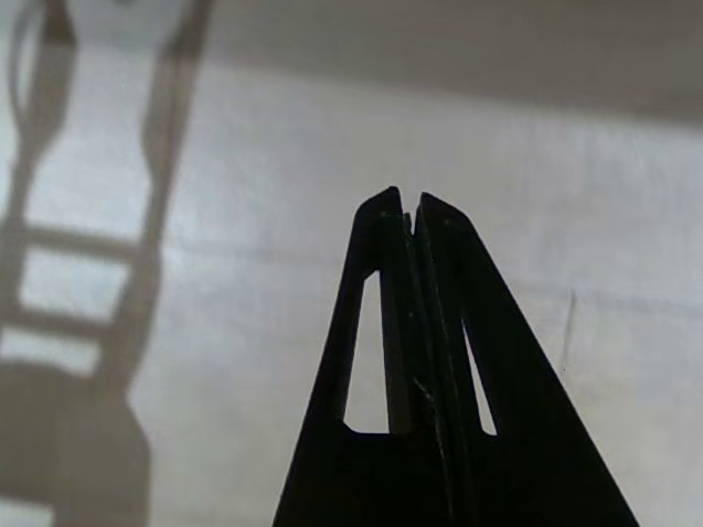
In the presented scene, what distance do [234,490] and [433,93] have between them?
1.019 ft

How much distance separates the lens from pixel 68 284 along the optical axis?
496 mm

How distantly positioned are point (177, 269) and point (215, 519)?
0.183 meters

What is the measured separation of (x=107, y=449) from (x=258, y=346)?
13.3 cm

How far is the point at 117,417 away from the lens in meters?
0.507

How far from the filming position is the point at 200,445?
0.509 metres

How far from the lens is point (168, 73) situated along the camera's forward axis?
18.69 inches

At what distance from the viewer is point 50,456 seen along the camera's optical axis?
20.17 inches

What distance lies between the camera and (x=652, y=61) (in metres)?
0.464

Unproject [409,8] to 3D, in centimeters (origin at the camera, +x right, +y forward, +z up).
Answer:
(3.8, 46.4, 17.0)

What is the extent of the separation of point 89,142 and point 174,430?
20.9 cm

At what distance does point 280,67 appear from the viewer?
1.547 feet

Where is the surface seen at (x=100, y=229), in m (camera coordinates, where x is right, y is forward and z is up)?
(-0.173, 0.490, 0.024)

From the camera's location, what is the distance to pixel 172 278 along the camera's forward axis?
1.619 feet

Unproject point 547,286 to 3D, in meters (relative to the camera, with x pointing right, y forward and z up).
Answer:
(0.134, 0.486, -0.015)

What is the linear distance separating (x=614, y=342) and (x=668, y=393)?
5.3 cm

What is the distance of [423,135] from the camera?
0.475 metres

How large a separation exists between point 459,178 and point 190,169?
0.600 feet
